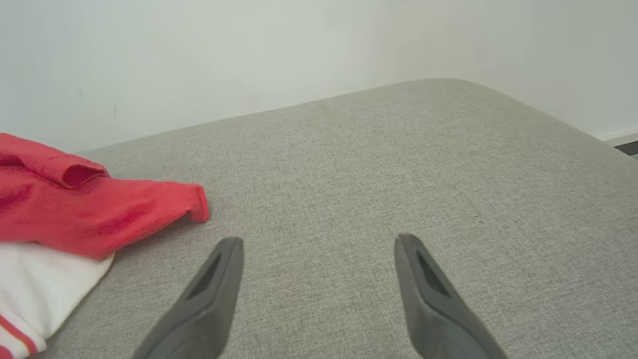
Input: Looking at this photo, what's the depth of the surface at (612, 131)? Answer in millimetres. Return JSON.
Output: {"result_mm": 803}
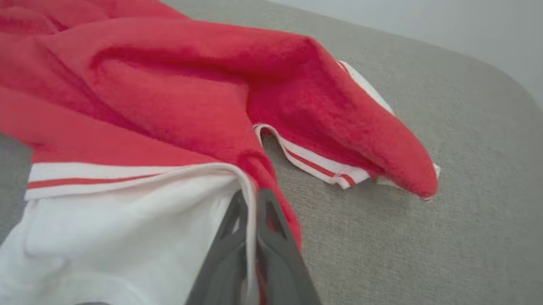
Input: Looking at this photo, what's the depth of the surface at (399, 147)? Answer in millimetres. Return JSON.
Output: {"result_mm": 161}
